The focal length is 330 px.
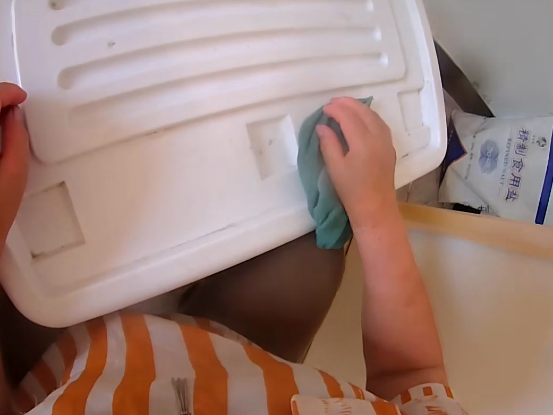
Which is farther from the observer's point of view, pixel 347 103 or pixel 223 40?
pixel 347 103

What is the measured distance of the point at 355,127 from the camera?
298 mm

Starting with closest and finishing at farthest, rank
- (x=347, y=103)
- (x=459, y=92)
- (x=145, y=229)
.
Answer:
(x=145, y=229) → (x=347, y=103) → (x=459, y=92)

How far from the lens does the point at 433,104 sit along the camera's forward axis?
0.420m

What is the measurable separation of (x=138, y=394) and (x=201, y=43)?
0.283 m

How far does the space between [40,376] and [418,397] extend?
36.1cm

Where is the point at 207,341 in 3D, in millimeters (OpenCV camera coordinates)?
(-58, 113, 254)

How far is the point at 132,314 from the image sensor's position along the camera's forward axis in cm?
27.4

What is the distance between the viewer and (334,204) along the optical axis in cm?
30.8

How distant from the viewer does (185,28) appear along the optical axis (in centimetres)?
25.4

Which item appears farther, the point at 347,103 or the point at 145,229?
the point at 347,103

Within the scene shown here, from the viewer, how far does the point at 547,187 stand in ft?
2.410

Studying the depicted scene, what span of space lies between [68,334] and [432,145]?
0.520 meters

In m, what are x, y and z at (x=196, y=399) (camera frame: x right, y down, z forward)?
(-0.048, 0.117, 0.169)

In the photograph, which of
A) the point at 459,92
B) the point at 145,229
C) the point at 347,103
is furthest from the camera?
the point at 459,92

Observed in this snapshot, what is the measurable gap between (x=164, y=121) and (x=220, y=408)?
22.9 centimetres

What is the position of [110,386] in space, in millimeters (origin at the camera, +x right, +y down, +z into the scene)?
(-100, 111, 159)

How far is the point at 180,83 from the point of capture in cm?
26.6

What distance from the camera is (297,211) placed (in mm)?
330

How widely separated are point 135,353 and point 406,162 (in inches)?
15.10

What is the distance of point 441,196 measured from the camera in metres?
1.029

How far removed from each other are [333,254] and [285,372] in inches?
7.43
